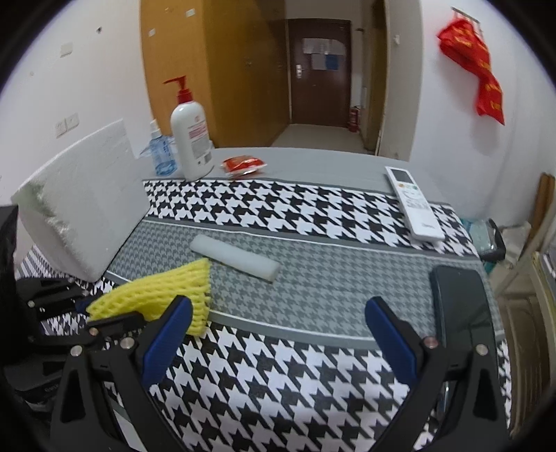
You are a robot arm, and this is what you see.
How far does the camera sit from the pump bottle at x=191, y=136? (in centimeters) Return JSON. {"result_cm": 31.5}
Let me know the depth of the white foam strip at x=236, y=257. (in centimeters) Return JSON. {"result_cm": 21.0}
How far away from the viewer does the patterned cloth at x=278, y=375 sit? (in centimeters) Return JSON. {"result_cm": 13.5}
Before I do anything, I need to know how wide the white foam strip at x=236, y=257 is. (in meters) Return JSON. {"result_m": 0.022}
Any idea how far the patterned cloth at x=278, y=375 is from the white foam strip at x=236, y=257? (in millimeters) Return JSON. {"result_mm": 119}
